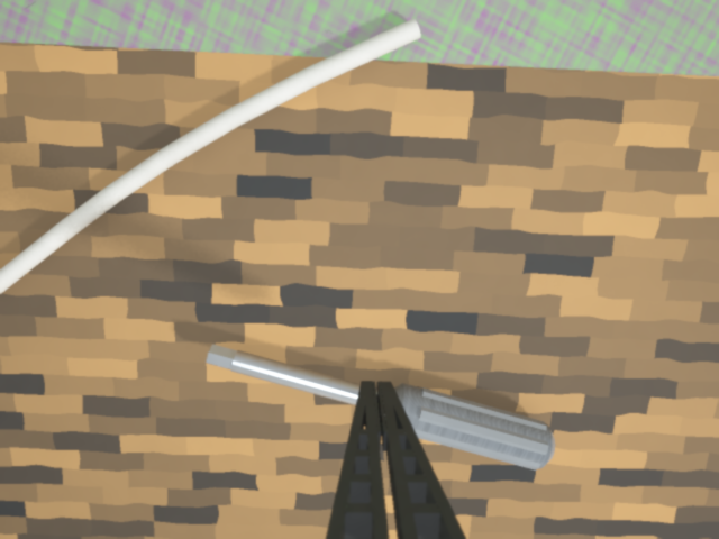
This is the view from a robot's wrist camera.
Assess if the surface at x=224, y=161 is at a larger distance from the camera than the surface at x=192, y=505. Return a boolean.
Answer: false
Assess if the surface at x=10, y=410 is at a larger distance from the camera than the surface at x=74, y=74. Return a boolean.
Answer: true
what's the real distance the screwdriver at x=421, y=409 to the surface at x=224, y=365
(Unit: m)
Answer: about 0.076 meters
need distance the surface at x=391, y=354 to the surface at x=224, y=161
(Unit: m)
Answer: about 0.099 meters
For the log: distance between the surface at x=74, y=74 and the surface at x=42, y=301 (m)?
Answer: about 0.087 meters
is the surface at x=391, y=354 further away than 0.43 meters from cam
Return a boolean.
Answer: false
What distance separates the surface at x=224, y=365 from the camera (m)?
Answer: about 0.172 meters
